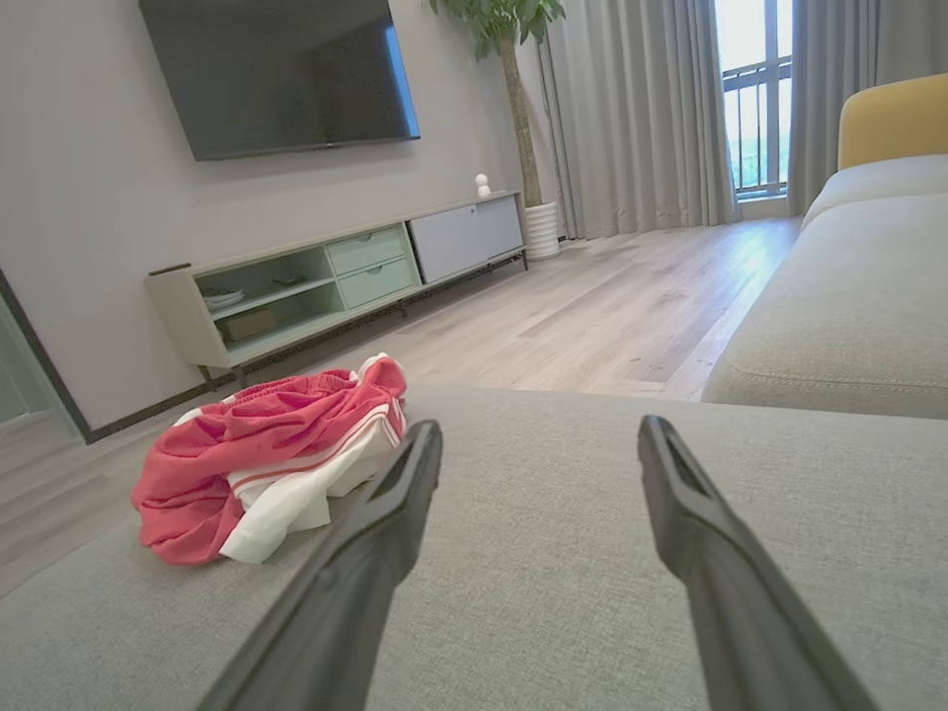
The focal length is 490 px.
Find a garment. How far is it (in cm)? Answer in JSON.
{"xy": [276, 447], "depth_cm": 35.2}
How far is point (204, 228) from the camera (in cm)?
199.5
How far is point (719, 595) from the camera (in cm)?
6.8
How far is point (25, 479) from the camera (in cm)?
156.8
